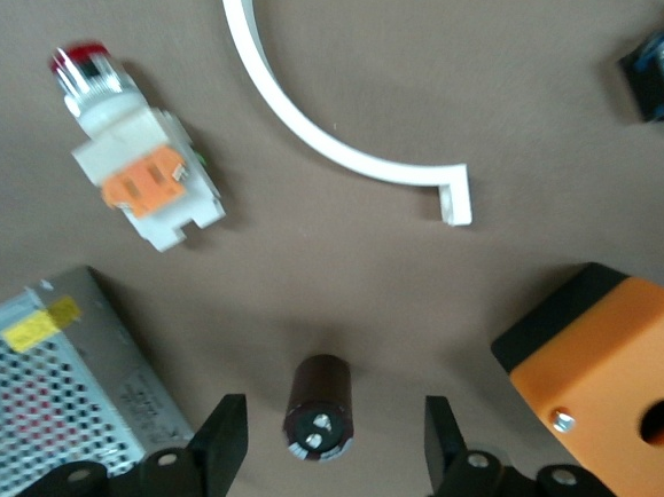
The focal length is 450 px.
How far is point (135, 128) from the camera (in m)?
0.17
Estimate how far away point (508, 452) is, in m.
0.24
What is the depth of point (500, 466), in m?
0.11
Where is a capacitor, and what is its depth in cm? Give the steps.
Pixel: (319, 424)
Opposite edges: (288, 407), (351, 407)
Apparent span = 351 - 288 = 63 px
Real span ≈ 2.6 cm
Depth = focal length × real span / apparent span = 450 × 2.6 / 63 = 18.6 cm
